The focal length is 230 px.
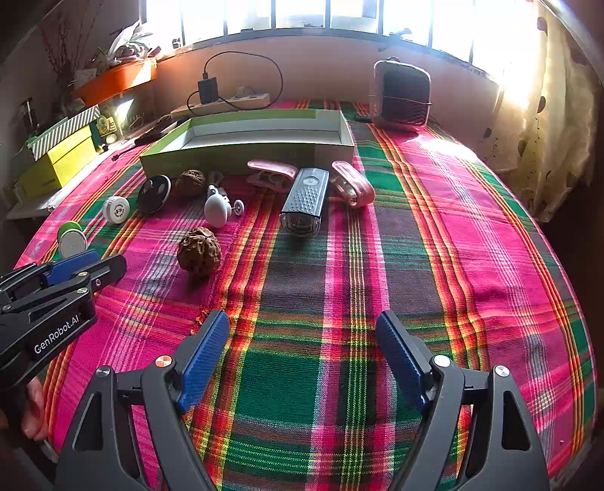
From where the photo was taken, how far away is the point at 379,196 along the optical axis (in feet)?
0.663

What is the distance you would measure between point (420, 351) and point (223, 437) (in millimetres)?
95

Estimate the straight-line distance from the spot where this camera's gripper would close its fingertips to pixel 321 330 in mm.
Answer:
15

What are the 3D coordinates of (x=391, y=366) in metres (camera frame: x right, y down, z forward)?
(0.039, 0.049, 0.086)

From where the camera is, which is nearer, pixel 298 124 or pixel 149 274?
pixel 149 274

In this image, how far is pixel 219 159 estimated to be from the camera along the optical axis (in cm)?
21.4

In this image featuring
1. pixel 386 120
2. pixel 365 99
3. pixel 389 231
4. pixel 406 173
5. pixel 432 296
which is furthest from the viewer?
pixel 365 99

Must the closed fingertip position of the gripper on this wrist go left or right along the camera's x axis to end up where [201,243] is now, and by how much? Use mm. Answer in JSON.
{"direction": "left", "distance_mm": 57}

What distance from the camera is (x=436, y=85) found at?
17.06 inches

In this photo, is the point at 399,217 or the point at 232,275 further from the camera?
the point at 399,217

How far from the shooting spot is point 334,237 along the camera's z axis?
0.167 meters

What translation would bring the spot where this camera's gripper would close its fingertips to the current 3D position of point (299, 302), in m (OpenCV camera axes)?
(-0.002, -0.008, 0.002)

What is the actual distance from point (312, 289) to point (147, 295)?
0.361 ft

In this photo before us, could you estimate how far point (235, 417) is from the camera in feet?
0.282

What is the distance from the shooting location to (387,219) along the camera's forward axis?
0.181 m

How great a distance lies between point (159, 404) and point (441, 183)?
0.992 ft

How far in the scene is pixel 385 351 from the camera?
96 mm

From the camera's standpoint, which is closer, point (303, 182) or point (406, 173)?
point (303, 182)

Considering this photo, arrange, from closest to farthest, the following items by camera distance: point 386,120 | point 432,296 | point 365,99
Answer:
1. point 432,296
2. point 386,120
3. point 365,99

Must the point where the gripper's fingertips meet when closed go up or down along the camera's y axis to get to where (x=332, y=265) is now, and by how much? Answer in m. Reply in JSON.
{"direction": "up", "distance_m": 0.029}

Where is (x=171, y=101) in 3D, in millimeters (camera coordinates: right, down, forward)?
(-404, -478, 530)

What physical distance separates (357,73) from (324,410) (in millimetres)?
675

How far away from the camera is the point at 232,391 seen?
9.5 cm

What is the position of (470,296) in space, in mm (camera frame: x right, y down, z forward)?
(117, 30, 126)

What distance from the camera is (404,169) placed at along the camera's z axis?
0.242 m

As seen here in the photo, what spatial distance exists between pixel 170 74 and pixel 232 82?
217 mm

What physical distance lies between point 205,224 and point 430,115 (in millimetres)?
666
